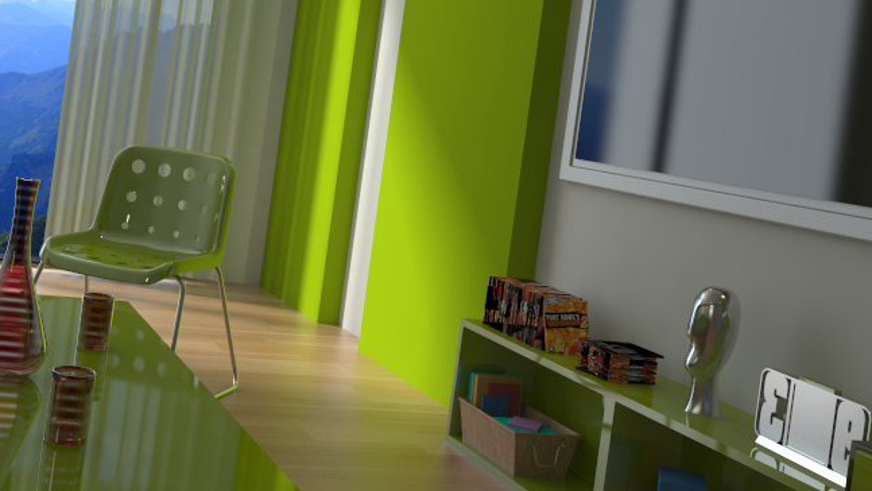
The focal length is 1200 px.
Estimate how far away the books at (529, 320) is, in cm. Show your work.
Opposite edges: (486, 298), (588, 332)
Actual span ≈ 31.4 cm
Span in the image = √((588 - 486)² + (332 - 298)²) = 108 px
Distance = focal length × actual span / span in the image = 1200 × 31.4 / 108 = 348.9 cm
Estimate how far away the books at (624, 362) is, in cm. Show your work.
Opposite edges: (578, 353), (656, 369)
Actual span ≈ 20.5 cm
Span in the image = √((656 - 578)² + (369 - 353)²) = 80 px
Distance = focal length × actual span / span in the image = 1200 × 20.5 / 80 = 307.5 cm
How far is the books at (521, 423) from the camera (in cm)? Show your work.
Opposite edges: (495, 420), (555, 432)
Actual span ≈ 17.5 cm
Span in the image = √((555 - 495)² + (432 - 420)²) = 61 px
Distance = focal length × actual span / span in the image = 1200 × 17.5 / 61 = 344.3 cm
